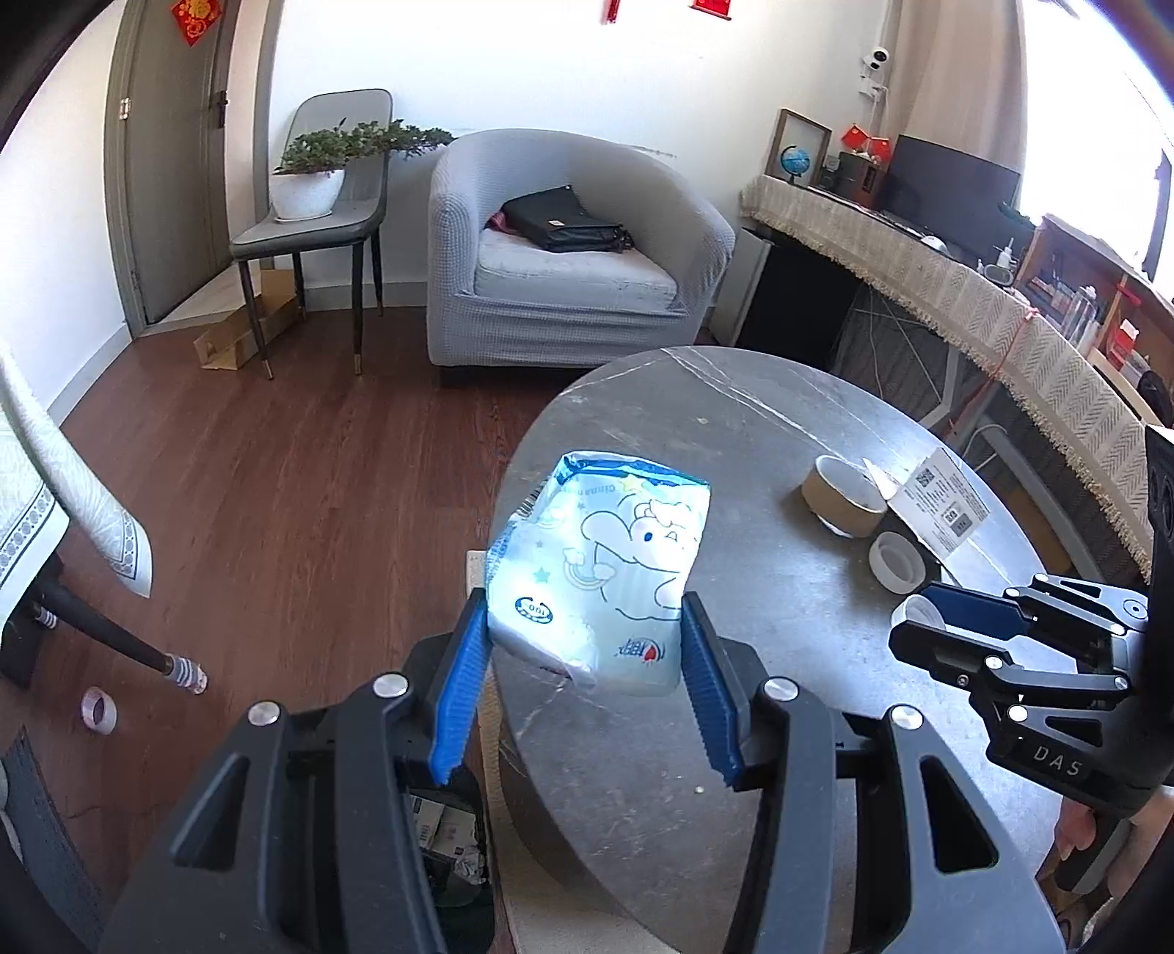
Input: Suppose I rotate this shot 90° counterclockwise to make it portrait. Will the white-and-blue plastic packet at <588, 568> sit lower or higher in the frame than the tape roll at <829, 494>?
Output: lower
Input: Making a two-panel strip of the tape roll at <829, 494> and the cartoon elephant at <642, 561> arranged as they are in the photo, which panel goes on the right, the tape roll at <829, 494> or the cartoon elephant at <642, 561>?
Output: the tape roll
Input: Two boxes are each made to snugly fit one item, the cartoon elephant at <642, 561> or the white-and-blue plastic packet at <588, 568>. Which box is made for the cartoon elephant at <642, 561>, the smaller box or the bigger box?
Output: the smaller box
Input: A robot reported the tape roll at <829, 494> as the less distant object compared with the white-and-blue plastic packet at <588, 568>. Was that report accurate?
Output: no
